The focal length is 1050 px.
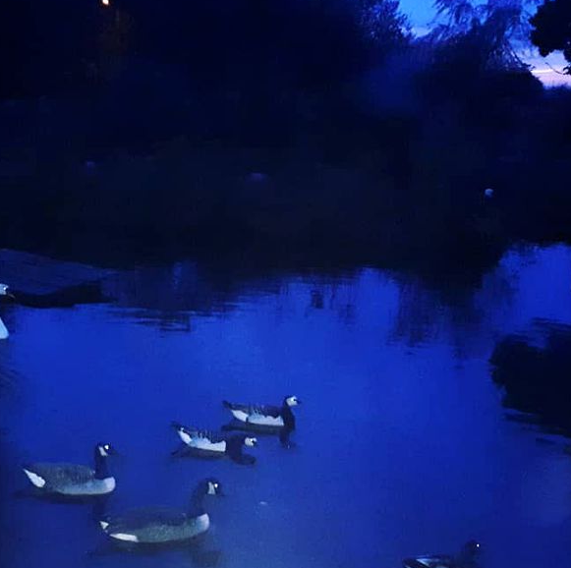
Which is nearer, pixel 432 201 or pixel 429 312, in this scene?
pixel 429 312

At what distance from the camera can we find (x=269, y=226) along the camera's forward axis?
22545 millimetres

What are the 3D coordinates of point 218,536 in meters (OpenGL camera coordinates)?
(-0.47, -1.78, -7.45)

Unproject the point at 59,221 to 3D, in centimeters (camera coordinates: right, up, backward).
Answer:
(-465, 129, -2159)

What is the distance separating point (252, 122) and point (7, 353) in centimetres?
2257

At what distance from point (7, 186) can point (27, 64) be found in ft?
10.5

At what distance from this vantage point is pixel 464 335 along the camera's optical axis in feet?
45.6

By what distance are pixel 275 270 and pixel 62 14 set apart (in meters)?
17.2

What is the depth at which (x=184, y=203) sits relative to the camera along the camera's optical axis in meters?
25.2

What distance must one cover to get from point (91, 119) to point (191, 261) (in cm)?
1539

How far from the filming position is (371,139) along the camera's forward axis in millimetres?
32829

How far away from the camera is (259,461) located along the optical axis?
352 inches

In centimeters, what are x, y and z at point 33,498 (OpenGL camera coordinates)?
(-187, -159, -781)

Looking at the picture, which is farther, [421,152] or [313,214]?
[421,152]

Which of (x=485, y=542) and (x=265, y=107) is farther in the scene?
(x=265, y=107)

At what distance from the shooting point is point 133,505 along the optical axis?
781cm

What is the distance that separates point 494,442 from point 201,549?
3612 mm

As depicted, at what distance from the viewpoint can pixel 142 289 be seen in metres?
15.5

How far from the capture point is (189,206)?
24.8m

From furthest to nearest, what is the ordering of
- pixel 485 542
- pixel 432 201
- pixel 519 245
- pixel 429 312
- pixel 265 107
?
pixel 265 107 → pixel 432 201 → pixel 519 245 → pixel 429 312 → pixel 485 542

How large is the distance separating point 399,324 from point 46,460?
676 centimetres

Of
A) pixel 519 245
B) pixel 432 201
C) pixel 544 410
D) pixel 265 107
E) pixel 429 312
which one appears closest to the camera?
pixel 544 410

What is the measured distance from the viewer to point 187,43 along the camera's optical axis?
114ft
